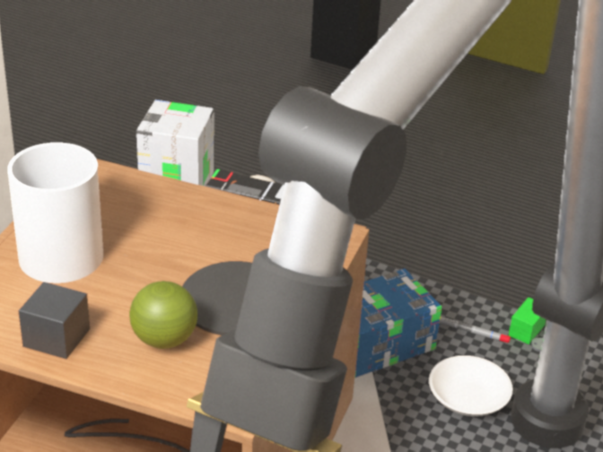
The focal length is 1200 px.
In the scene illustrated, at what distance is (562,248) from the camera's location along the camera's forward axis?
1113 millimetres

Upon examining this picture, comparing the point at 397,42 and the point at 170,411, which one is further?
the point at 170,411

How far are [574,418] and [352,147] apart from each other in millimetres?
675

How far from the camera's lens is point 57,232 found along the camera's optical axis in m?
1.049

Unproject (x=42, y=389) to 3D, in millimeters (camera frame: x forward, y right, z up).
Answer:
(1282, -275, -174)

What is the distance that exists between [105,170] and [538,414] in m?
0.514

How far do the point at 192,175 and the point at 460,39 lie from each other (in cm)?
69.1

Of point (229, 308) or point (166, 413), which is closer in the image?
point (166, 413)

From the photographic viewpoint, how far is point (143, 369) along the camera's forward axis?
996 mm

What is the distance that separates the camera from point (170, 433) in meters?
1.238

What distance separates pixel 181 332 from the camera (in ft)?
3.253

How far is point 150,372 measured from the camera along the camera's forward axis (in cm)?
99.4

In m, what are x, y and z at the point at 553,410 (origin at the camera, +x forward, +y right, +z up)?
(1.241, 0.261, -0.191)

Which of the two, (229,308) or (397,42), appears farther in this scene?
(229,308)

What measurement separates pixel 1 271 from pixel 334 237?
1.606 ft

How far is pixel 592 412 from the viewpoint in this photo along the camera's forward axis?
4.269ft

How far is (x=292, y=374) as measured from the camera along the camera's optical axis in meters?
0.708

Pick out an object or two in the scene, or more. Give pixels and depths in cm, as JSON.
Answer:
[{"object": "box", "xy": [395, 321], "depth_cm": 130.8}, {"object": "cube", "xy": [54, 320], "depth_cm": 97.9}, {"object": "mug", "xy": [56, 215], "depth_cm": 103.9}]
